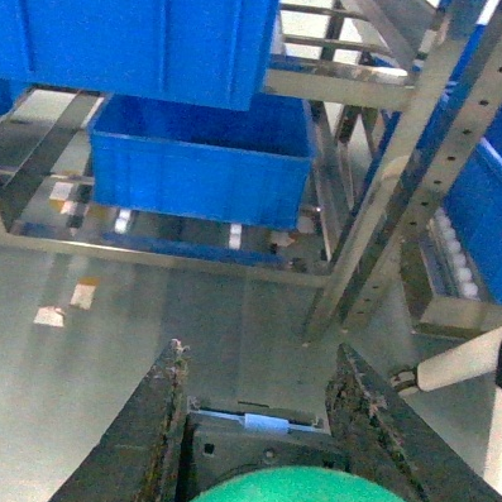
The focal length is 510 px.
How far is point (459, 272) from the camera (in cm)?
89.8
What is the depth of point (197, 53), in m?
0.48
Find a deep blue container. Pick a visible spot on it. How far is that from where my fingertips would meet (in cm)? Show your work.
Where the fingertips would meet: at (253, 359), depth ≈ 10.1 cm
Deep blue container: at (168, 157), depth ≈ 95.3 cm
Forward = object depth - fingertip depth = 95.3 - 10.1 = 85.2 cm
Right of the fingertips ≈ -8.4 cm
Down from the fingertips ≈ -18.5 cm
Straight-line distance = √(forward² + right² + down²) = √(85.2² + (-8.4)² + (-18.5)²) = 87.6 cm
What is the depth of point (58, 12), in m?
0.47
